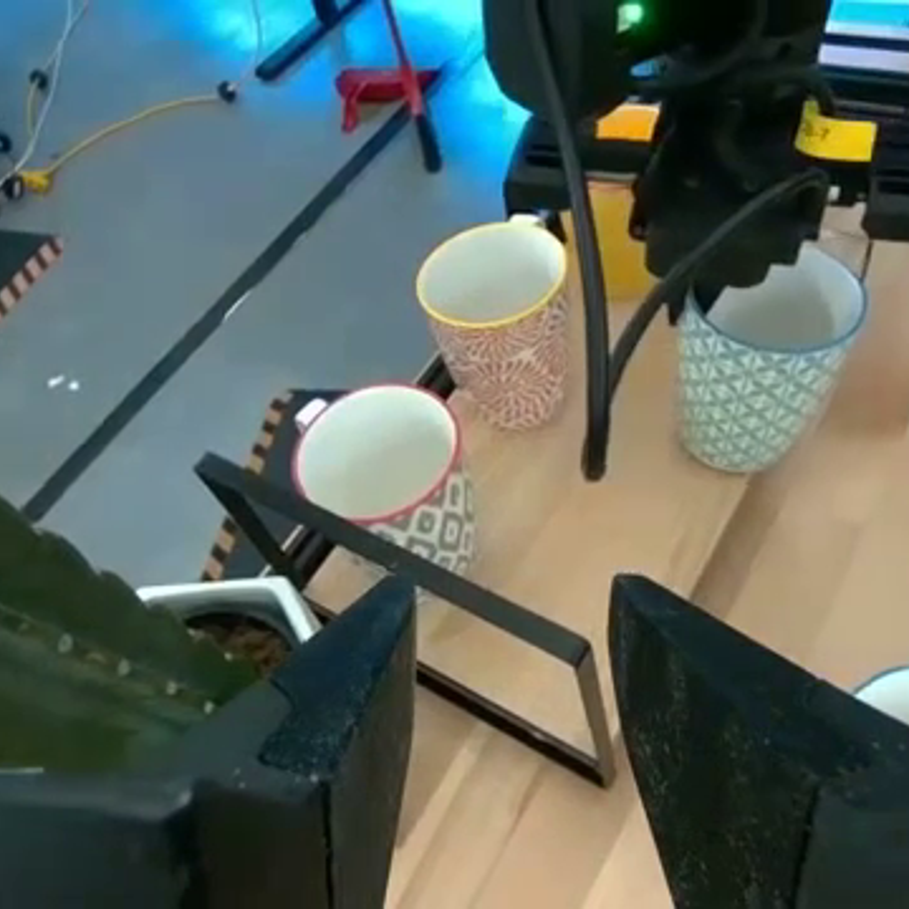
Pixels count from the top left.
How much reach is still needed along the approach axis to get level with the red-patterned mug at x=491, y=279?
Looks like 0.397 meters.
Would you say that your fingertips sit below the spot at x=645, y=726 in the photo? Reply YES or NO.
NO.
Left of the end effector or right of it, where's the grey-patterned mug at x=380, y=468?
For the grey-patterned mug at x=380, y=468, it's left.
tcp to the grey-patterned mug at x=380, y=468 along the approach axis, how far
0.300 meters along the approach axis.
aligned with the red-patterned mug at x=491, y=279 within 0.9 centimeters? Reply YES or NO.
NO
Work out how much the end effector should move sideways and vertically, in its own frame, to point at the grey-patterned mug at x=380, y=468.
Move 0.039 meters left and 0.092 meters down.
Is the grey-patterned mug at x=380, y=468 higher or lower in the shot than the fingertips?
The grey-patterned mug at x=380, y=468 is higher in the shot.
